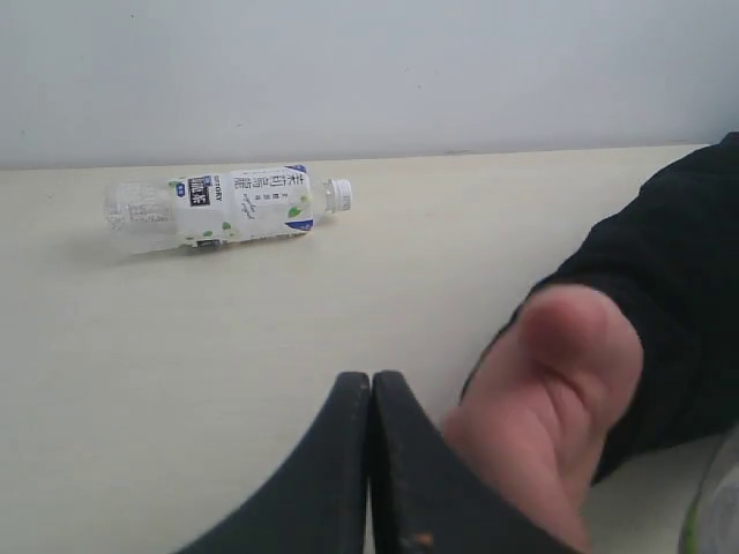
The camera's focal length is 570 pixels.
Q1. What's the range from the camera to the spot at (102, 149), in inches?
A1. approximately 26.8 inches

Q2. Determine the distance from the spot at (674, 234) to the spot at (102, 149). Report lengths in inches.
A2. approximately 24.5 inches

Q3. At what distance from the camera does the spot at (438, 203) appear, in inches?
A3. approximately 23.0 inches

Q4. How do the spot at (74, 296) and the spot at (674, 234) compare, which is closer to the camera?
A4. the spot at (674, 234)

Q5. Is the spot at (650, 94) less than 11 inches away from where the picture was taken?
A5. no

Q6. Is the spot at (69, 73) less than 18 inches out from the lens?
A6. no

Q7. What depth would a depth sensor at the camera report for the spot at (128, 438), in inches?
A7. approximately 13.7 inches

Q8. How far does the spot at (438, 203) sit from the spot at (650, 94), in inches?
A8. approximately 12.0 inches

